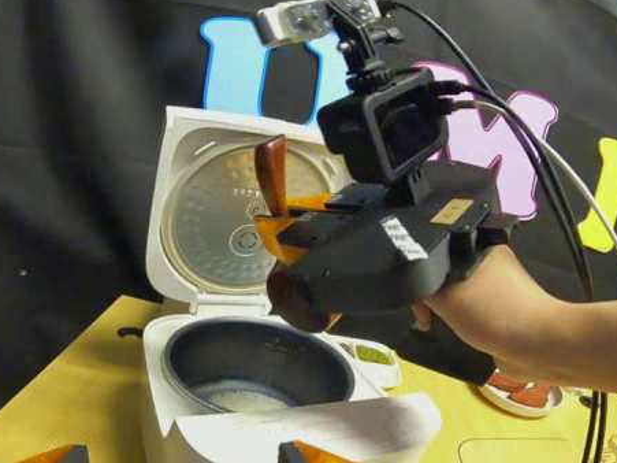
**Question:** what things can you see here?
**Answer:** rice cooker, handheld gripper, camera, cables, small dishes of food, big letters, yellow table

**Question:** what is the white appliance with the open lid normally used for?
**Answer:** it's normally used for cooking rice.

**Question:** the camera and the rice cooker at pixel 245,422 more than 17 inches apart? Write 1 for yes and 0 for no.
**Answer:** 0

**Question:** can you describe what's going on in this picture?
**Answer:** a person's hand holds a black gripper device with a camera on it over an open white rice cooker on a yellow table, with colorful letters on a dark backdrop.

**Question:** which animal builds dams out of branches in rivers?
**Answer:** a beaver

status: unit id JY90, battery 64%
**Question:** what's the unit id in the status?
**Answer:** JY90

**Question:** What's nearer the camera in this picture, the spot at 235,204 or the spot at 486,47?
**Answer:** the spot at 235,204

